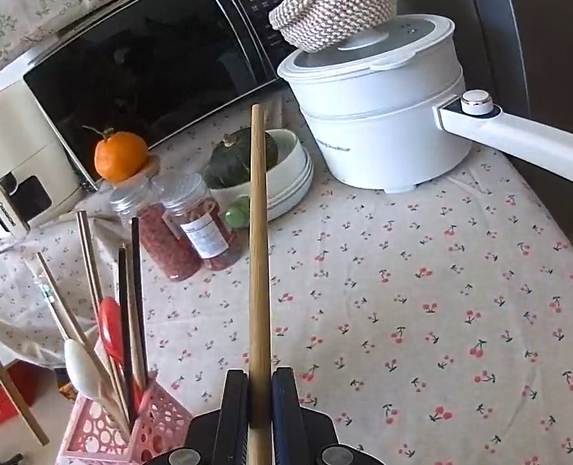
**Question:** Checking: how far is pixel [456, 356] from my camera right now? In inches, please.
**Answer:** 11.7 in

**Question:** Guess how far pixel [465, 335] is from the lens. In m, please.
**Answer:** 0.308 m

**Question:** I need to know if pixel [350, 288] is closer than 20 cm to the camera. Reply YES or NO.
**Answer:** NO

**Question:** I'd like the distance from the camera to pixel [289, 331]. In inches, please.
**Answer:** 15.4 in

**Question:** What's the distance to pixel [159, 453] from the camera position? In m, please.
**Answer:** 0.249 m

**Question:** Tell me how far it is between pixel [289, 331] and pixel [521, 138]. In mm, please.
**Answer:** 300 mm

